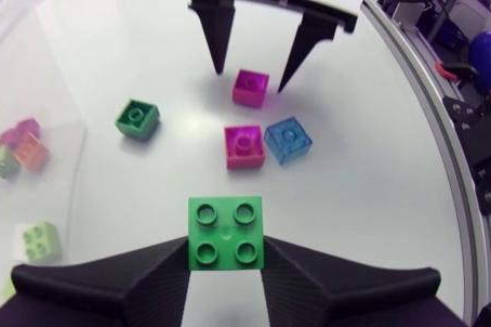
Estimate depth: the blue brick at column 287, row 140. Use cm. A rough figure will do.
~21 centimeters.
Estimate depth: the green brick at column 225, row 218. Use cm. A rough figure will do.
~10 centimeters.
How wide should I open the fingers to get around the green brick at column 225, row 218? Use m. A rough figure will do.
~0.03 meters.
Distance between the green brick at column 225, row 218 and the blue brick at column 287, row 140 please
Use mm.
~130 millimeters.
